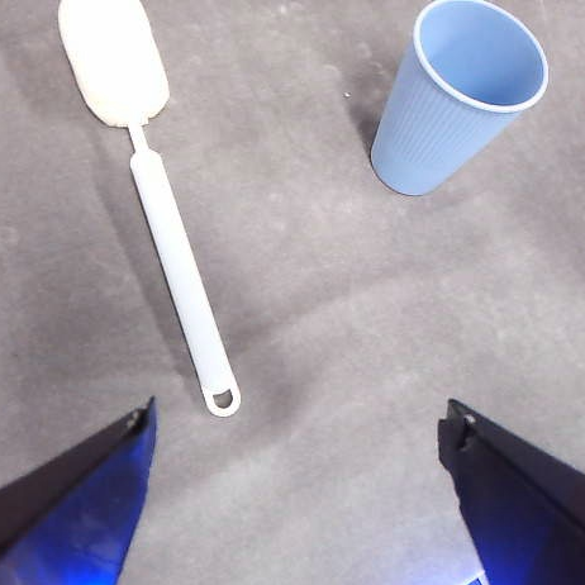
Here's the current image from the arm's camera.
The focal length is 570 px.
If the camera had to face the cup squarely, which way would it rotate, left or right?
right
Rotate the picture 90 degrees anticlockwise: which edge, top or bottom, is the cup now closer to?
top
